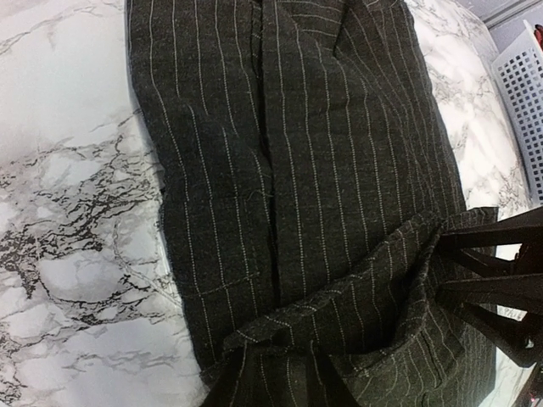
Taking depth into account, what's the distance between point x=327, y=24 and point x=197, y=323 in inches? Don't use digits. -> eight inches
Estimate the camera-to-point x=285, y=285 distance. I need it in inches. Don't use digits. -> five inches
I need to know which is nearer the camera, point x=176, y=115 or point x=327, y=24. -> point x=176, y=115
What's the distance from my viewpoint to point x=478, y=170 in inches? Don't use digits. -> ten inches
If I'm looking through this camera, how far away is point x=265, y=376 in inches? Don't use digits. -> four inches
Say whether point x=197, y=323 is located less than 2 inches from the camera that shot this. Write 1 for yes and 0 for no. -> 0
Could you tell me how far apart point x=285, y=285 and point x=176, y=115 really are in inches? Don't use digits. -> three inches
